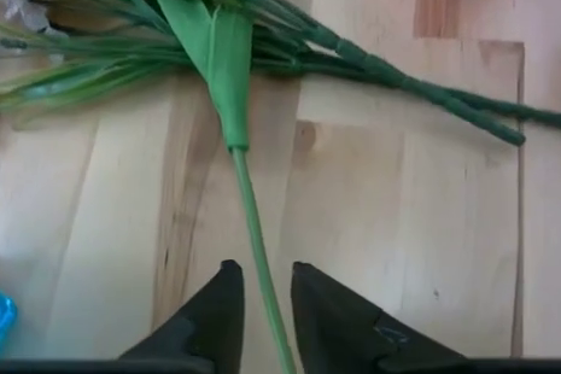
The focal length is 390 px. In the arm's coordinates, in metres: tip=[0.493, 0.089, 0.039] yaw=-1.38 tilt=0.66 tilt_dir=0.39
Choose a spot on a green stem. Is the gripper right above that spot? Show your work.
Green stem: at (252, 231)
Spot straight below the gripper: (275, 290)
Offset right in the image ≈ -0.008 m
Offset up in the image ≈ 0.022 m
Image right, in the arm's axes = (cos(yaw), sin(yaw)) = (cos(-1.38), sin(-1.38)) = (0.190, -0.982)
Image up, in the arm's axes = (-sin(yaw), cos(yaw)) = (0.982, 0.190)
Move = offset right * image right + offset up * image up = -0.008 * (0.190, -0.982) + 0.022 * (0.982, 0.190) = (0.020, 0.012) m
Goal = tip + move = (0.493, 0.089) + (0.020, 0.012) = (0.513, 0.101) m
Length of the move = sqrt(0.020^2 + 0.012^2) = 0.023 m
Lined up (within 0.02 m)? 0.023 >= 0.02, so no
